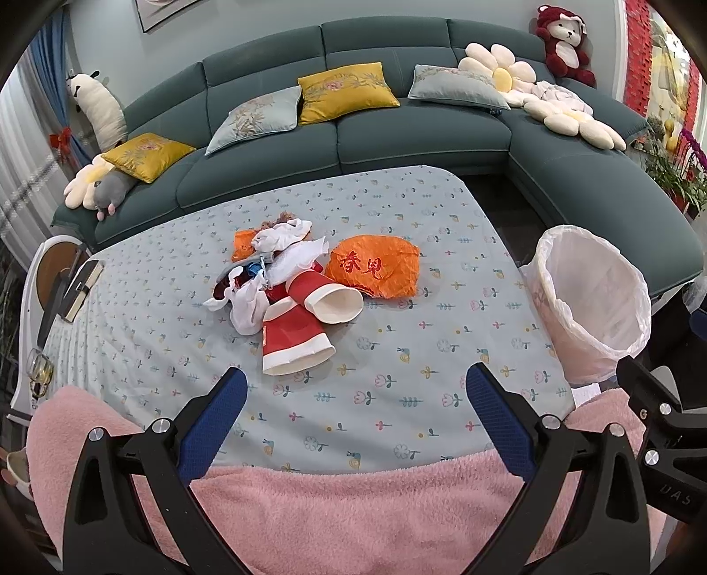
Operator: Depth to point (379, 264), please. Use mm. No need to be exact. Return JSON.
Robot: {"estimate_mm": 381}
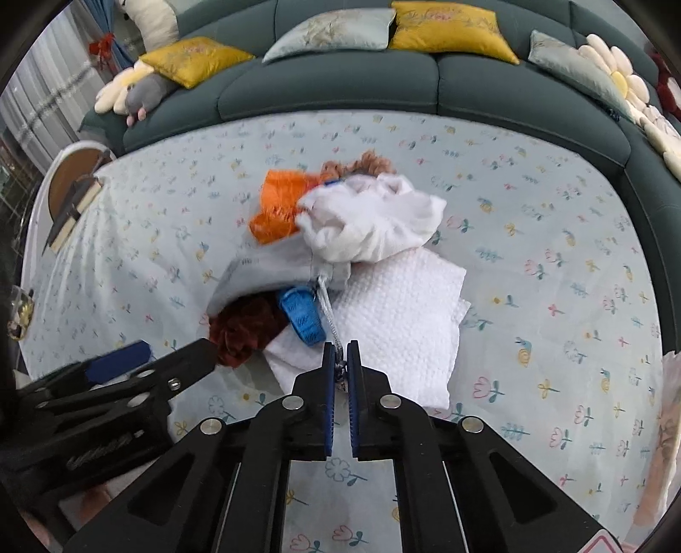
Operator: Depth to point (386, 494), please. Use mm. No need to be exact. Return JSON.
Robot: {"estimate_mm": 128}
